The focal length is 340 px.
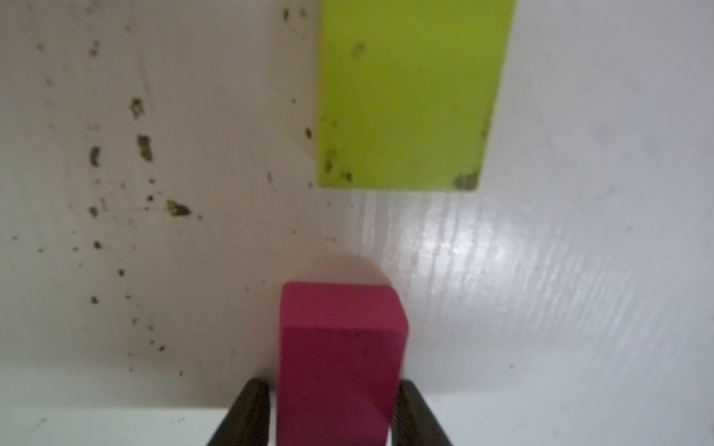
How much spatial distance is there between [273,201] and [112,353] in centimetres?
5.9

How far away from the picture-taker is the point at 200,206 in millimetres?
71

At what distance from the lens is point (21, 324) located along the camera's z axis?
7.8cm

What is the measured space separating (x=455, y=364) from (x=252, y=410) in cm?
5.6

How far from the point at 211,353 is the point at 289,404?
0.083 ft

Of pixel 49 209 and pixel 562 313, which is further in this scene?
pixel 562 313

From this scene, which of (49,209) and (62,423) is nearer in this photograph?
(49,209)

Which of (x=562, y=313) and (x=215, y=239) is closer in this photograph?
(x=215, y=239)

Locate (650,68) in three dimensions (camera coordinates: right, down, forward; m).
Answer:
(0.058, -0.029, 0.069)

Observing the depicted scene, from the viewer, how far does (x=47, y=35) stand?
0.055m

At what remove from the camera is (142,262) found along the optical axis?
7.5 centimetres

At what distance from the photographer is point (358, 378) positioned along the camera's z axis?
0.256ft

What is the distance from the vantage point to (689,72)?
71 mm

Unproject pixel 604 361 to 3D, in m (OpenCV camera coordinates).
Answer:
(0.071, 0.037, 0.104)

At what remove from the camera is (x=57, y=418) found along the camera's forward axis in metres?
0.091

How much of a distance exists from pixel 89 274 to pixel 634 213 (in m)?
0.128

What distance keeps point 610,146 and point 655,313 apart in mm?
51

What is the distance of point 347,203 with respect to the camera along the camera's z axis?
0.075m

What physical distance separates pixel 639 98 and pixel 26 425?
0.170 metres

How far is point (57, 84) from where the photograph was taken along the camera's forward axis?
0.058 m

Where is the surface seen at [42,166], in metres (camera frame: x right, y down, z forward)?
(-0.065, -0.011, 0.064)
